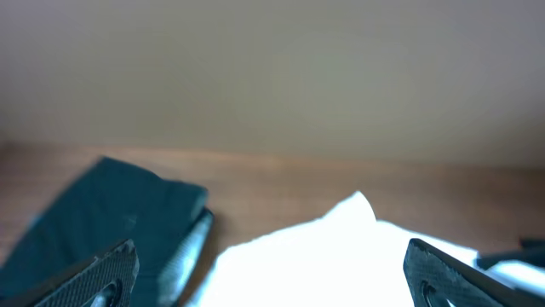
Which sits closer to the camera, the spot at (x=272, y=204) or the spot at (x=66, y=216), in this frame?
Closer: the spot at (x=66, y=216)
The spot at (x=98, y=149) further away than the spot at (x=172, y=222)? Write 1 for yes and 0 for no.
1
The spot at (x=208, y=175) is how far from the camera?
I'd say 68.4 centimeters.
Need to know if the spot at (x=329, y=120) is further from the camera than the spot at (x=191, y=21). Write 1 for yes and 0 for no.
1
